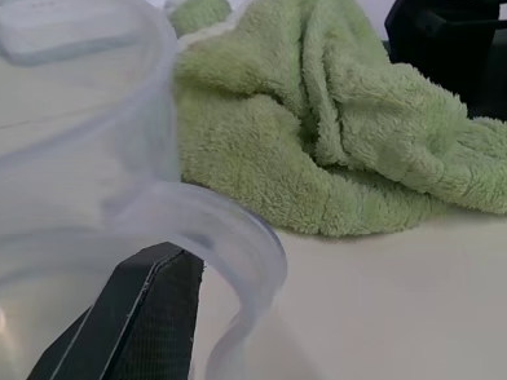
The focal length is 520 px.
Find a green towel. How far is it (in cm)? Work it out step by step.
Location: (358, 150)
Edges: (287, 229), (410, 66)
Size in pixels = √((410 - 287)² + (229 - 66)²) = 204 px
Physical size ≈ 8.1 cm
Distance = focal length · physical size / size in pixels = 520 · 8.1 / 204 = 20.6 cm
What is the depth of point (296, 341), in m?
0.17
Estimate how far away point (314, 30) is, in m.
0.23
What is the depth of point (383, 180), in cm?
21.6
